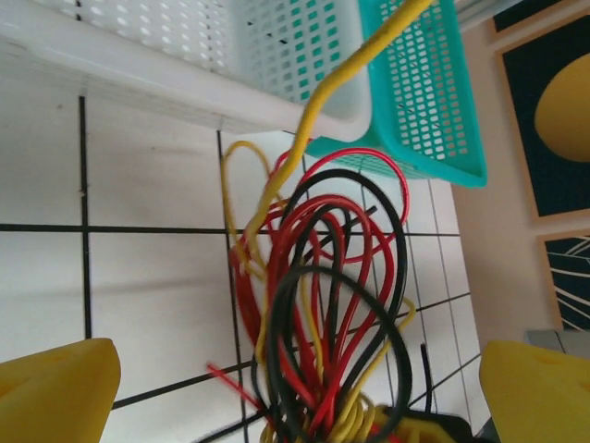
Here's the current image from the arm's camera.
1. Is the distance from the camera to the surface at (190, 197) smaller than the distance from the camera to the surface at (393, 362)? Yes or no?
Yes
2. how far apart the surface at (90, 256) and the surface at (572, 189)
0.692 meters
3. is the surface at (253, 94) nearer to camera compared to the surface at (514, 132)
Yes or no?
Yes
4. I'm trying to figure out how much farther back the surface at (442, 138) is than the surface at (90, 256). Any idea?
0.268 meters
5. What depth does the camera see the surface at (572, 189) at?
0.592 meters
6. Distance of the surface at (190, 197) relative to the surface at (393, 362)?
0.295 meters
